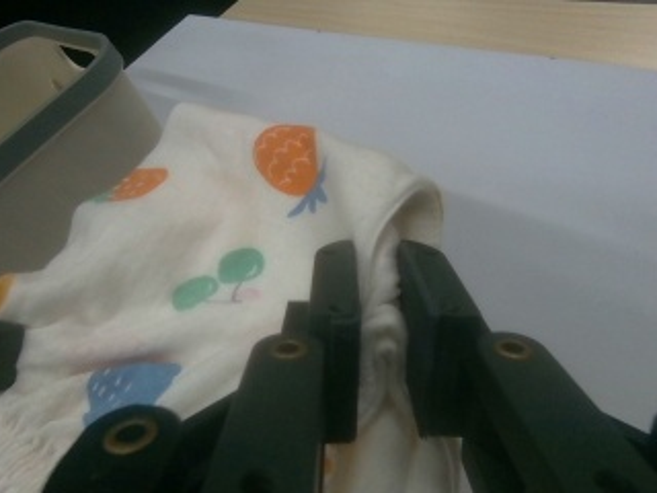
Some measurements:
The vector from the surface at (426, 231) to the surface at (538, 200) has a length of 15 cm.
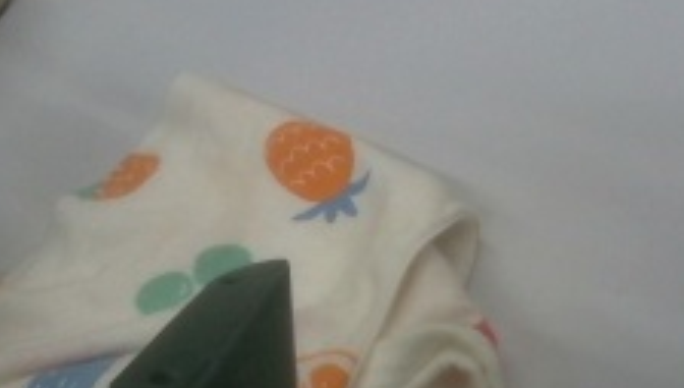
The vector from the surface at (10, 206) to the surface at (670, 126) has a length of 22 cm.
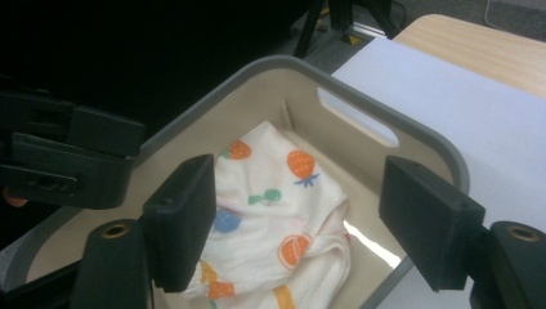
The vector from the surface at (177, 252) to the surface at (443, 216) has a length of 7 cm.
